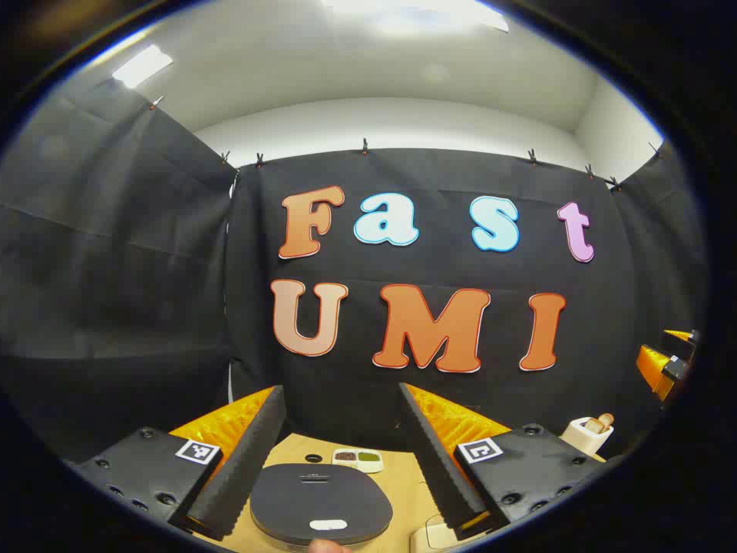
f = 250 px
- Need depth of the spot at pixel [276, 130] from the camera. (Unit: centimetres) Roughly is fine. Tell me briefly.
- Close to 164 centimeters.
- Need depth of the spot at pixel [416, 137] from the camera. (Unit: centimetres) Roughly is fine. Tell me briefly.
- Close to 143 centimeters.
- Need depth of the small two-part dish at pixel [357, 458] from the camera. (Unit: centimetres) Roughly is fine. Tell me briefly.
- Close to 60 centimeters.
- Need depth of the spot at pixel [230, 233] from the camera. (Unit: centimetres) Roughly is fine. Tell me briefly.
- Close to 111 centimeters.
